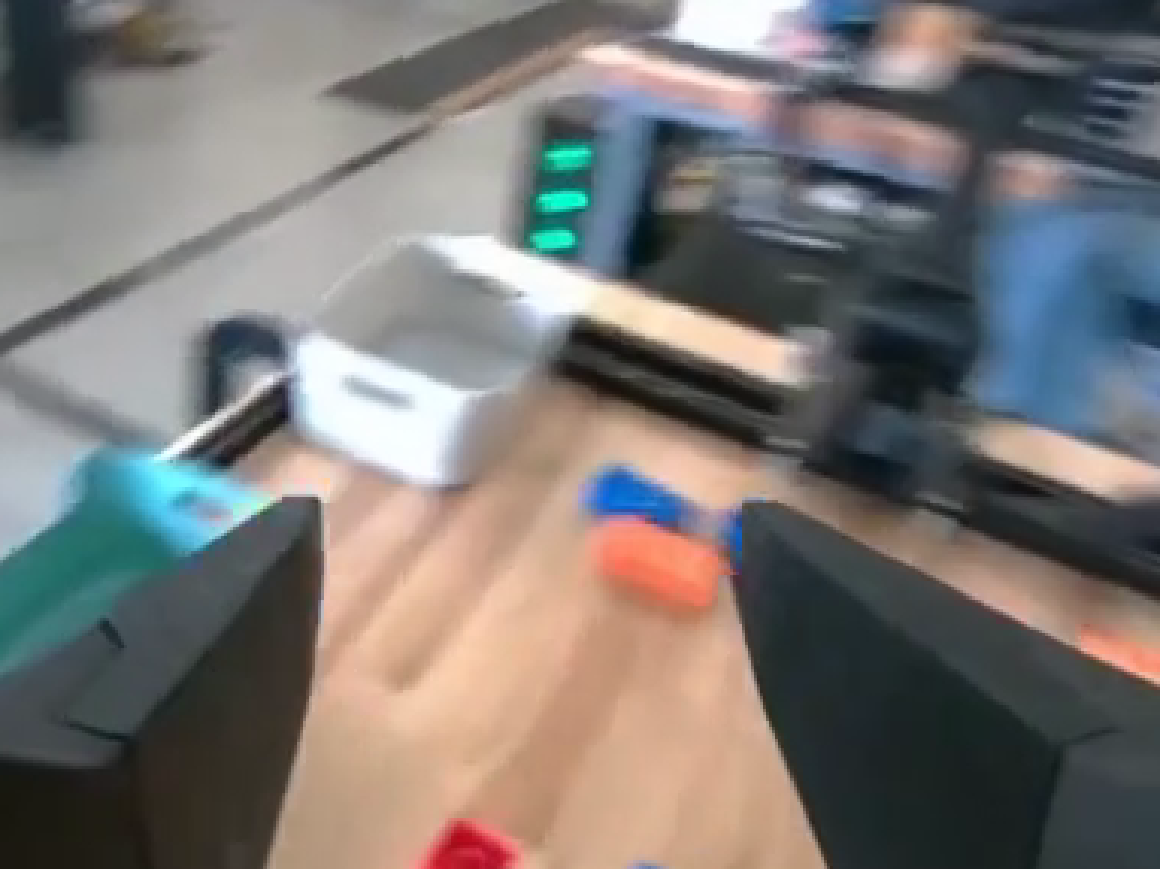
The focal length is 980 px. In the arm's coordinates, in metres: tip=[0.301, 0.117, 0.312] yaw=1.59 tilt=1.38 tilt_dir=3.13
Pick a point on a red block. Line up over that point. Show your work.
Red block: pixel (473, 855)
Going straight down, the gripper lands: below the image
Gap right in the image ≈ 0.035 m
Gap up in the image ≈ 0.159 m
Image right, in the arm's axes = (cos(yaw), sin(yaw)) = (cos(1.59), sin(1.59)) = (-0.019, 1.000)
Image up, in the arm's axes = (-sin(yaw), cos(yaw)) = (-1.000, -0.019)
Move = gap right × image right + gap up × image up = 0.035 × (-0.019, 1.000) + 0.159 × (-1.000, -0.019) = (-0.160, 0.032) m
Target = tip + move = (0.301, 0.117) + (-0.160, 0.032) = (0.141, 0.149) m
Length of the move = √((-0.160)² + 0.032²) = 0.163 m
Lined up before the move (within 0.02 m)? 0.163 ≥ 0.02, so no
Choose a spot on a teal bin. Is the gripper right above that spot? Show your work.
Teal bin: pixel (152, 507)
Going straight down, the gripper lands: below the image
Gap right in the image ≈ -0.136 m
Gap up in the image ≈ 0.316 m
Image right, in the arm's axes = (cos(yaw), sin(yaw)) = (cos(1.59), sin(1.59)) = (-0.019, 1.000)
Image up, in the arm's axes = (-sin(yaw), cos(yaw)) = (-1.000, -0.019)
Move = gap right × image right + gap up × image up = -0.136 × (-0.019, 1.000) + 0.316 × (-1.000, -0.019) = (-0.313, -0.142) m
Target = tip + move = (0.301, 0.117) + (-0.313, -0.142) = (-0.012, -0.025) m
Length of the move = √((-0.313)² + (-0.142)²) = 0.344 m
Lined up (within 0.02 m)? 0.344 ≥ 0.02, so no
